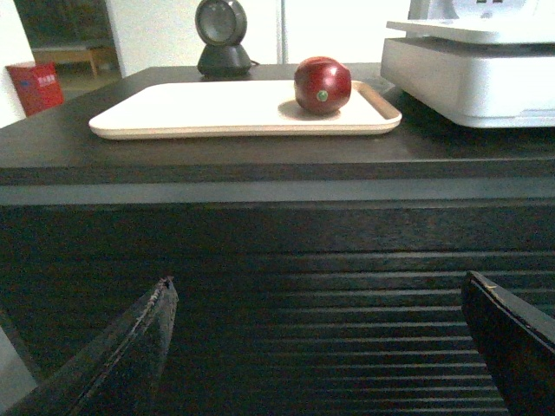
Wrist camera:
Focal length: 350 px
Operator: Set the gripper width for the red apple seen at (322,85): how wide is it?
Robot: Approximately 5.9 cm.
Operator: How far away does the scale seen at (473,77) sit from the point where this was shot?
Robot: Approximately 27.6 cm.
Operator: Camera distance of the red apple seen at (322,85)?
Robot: Approximately 34.9 cm.
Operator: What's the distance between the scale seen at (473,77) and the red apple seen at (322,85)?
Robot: Approximately 13.6 cm.
